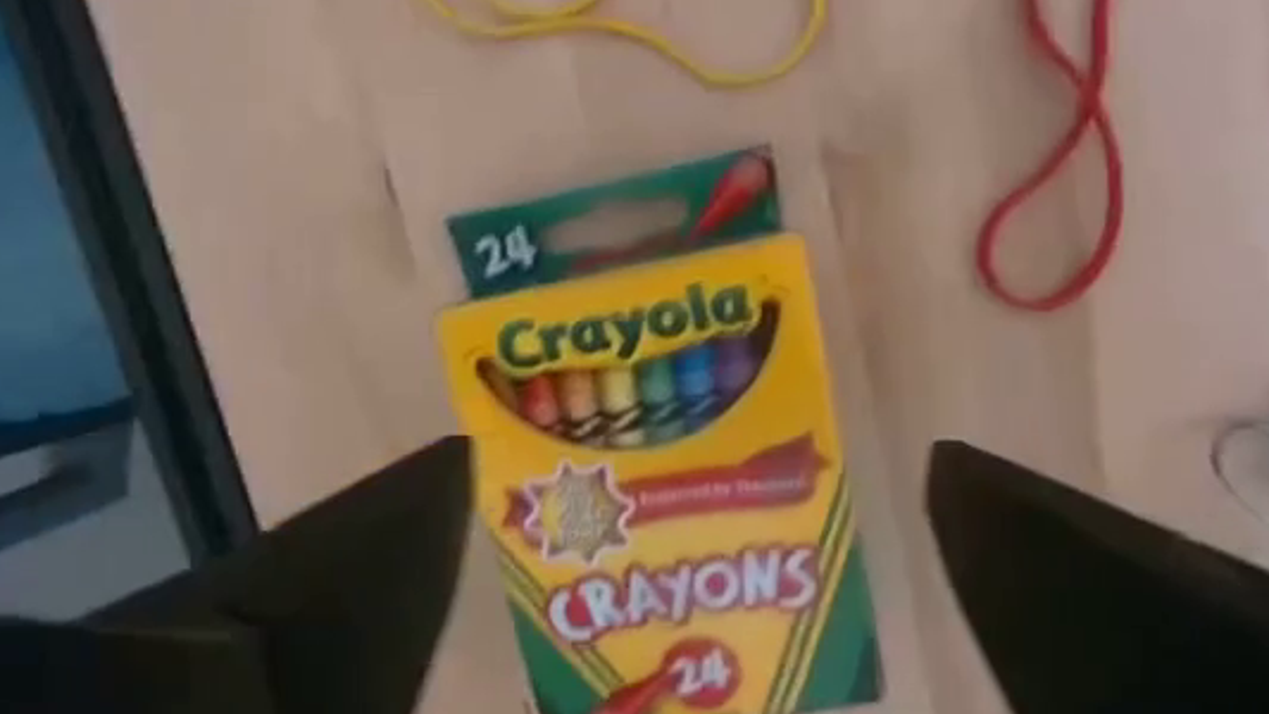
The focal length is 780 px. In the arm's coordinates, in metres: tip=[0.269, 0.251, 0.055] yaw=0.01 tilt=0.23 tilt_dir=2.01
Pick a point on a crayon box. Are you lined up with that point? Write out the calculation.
Crayon box: at (639, 370)
Going straight down, the gripper lands at: (719, 407)
Offset right in the image ≈ -0.015 m
Offset up in the image ≈ 0.007 m
Image right, in the arm's axes = (cos(yaw), sin(yaw)) = (cos(0.01), sin(0.01)) = (1.000, 0.010)
Image up, in the arm's axes = (-sin(yaw), cos(yaw)) = (-0.010, 1.000)
Move = offset right * image right + offset up * image up = -0.015 * (1.000, 0.010) + 0.007 * (-0.010, 1.000) = (-0.015, 0.007) m
New position = tip + move = (0.269, 0.251) + (-0.015, 0.007) = (0.254, 0.258) m
Distance to move = sqrt((-0.015)^2 + 0.007^2) = 0.017 m
Lined up (within 0.02 m)? 0.017 < 0.02, so yes
